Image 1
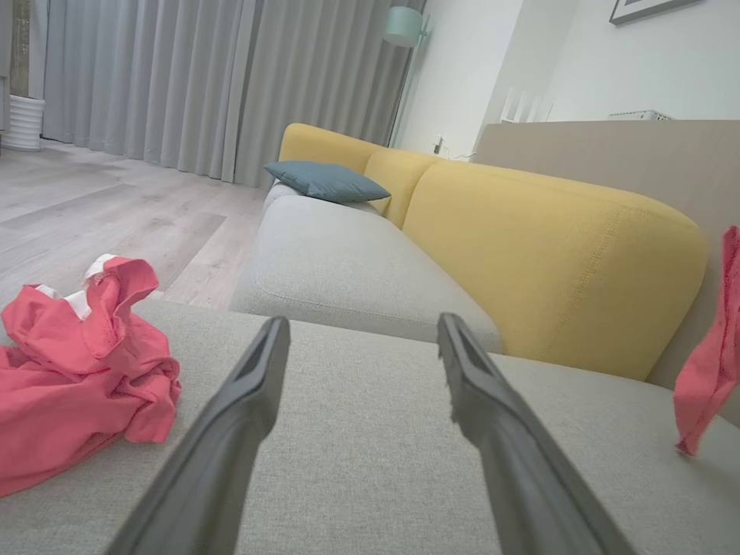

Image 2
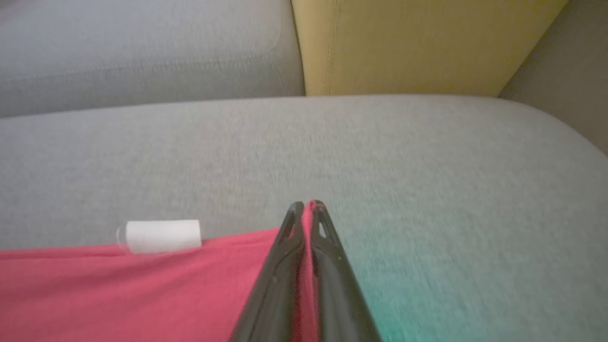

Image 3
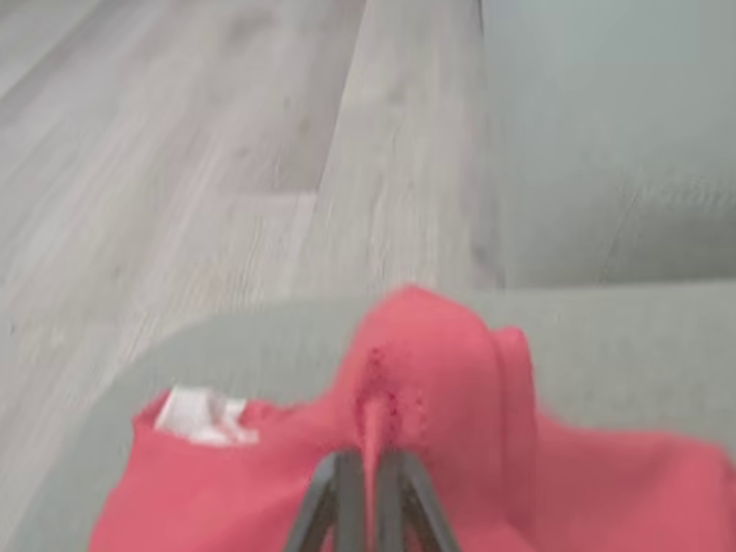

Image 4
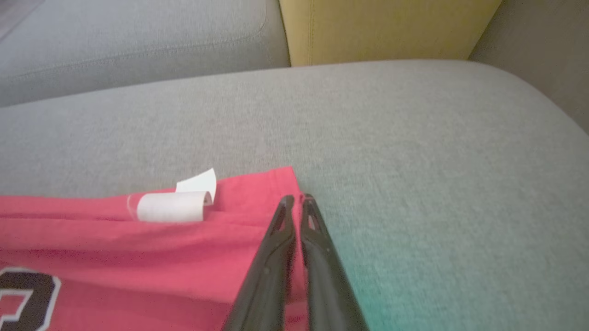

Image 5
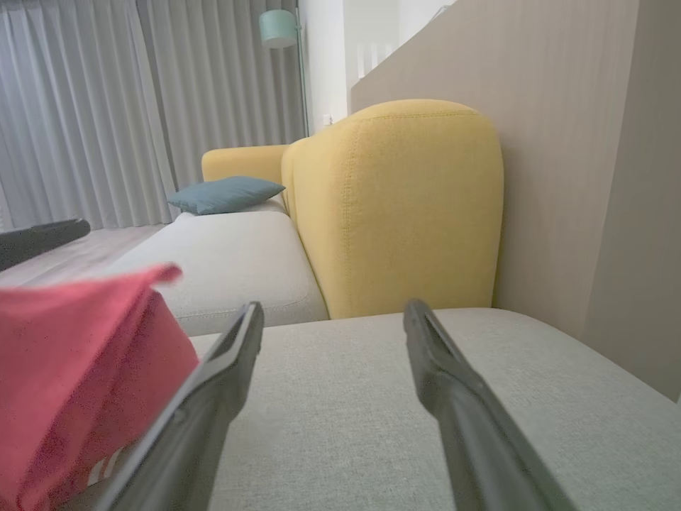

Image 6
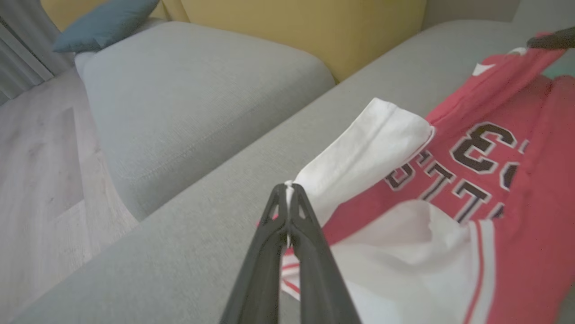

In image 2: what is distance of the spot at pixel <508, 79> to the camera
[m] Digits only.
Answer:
0.33
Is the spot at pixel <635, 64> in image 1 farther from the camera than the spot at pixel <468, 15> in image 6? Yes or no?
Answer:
Yes
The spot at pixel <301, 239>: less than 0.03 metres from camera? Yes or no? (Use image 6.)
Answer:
No
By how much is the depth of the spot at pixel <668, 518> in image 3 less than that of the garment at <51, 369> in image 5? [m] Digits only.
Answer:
0.05
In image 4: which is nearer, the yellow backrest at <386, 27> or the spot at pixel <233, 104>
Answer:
spot at pixel <233, 104>
